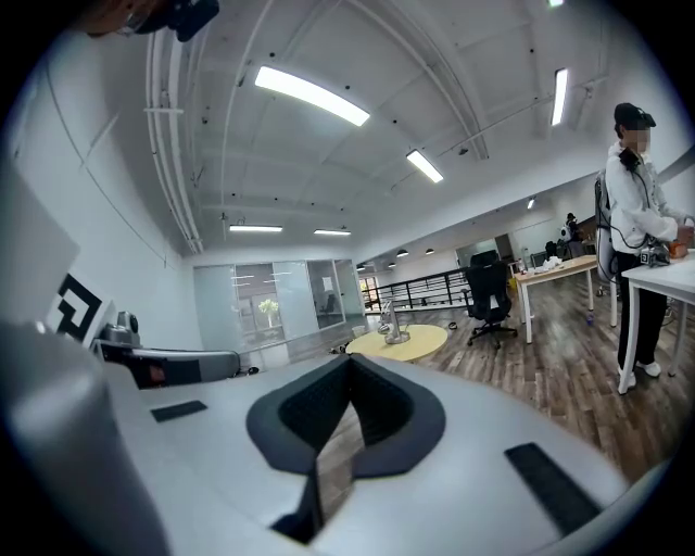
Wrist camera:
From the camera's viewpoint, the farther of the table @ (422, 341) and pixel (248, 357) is pixel (248, 357).
